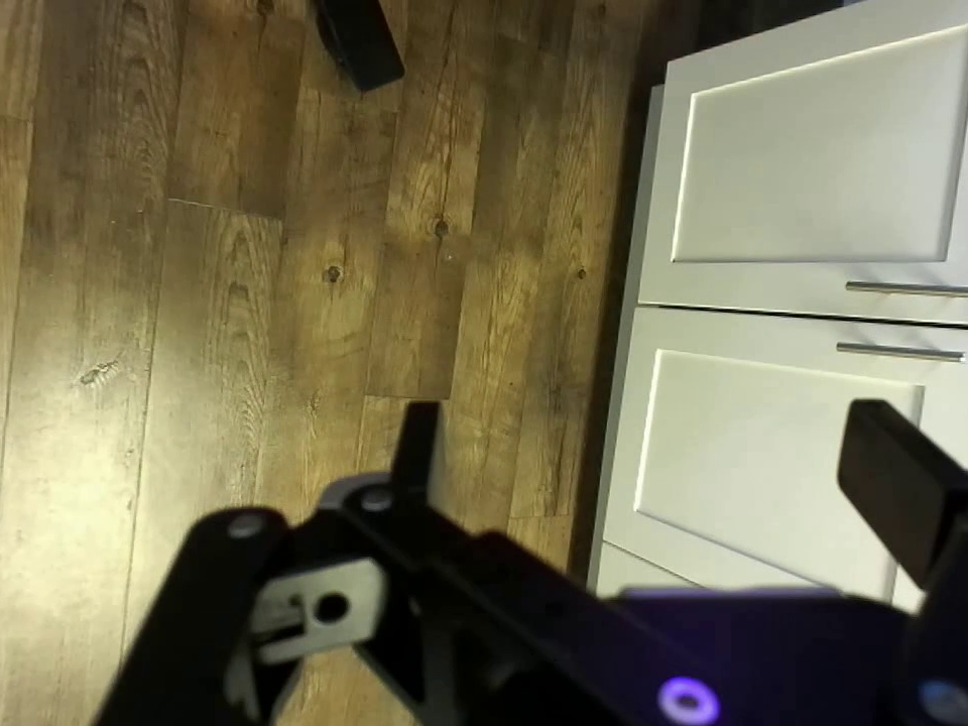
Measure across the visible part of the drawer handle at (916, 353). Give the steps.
Physical size: about 15.4 cm
Opposite edges: (836, 346), (965, 358)
Apparent size = sqrt((965 - 836)^2 + (358 - 346)^2) = 130 px
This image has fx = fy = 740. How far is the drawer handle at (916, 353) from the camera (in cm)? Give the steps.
Distance = focal length * physical size / apparent size = 740 * 15.4 / 130 = 87.7 cm
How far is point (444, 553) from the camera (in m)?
0.096
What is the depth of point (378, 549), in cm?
10.5
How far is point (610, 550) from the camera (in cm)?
134.2
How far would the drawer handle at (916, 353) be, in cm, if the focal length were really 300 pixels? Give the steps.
Distance = focal length * physical size / apparent size = 300 * 15.4 / 130 = 35.5 cm
